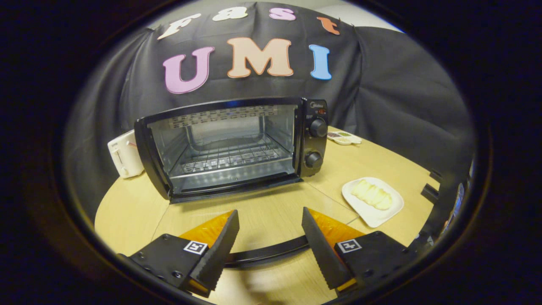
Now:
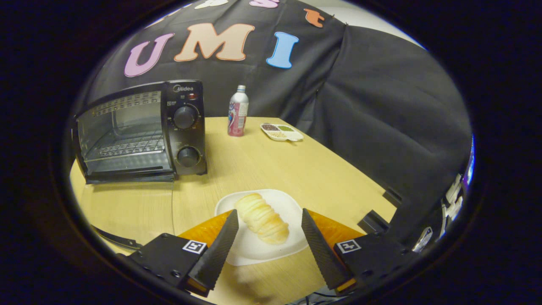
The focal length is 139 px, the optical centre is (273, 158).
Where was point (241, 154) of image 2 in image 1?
[329, 157]
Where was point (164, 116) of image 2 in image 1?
[302, 127]
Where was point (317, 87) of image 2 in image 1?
[354, 92]
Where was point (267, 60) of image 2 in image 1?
[312, 73]
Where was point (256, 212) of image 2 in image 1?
[372, 191]
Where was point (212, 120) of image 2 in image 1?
hidden
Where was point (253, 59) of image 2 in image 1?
[299, 74]
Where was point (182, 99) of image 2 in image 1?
[316, 113]
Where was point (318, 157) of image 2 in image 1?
[380, 154]
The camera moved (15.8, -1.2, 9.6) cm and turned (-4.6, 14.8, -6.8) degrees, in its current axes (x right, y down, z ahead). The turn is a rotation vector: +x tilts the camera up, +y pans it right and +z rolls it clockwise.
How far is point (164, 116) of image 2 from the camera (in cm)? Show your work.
Match in image 1: (302, 127)
Lens distortion: too large to triangulate
Estimated depth ≈ 14.9 cm
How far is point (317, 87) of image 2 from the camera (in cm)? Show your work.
Match in image 1: (354, 92)
Lens distortion: too large to triangulate
Estimated depth ≈ 82.2 cm
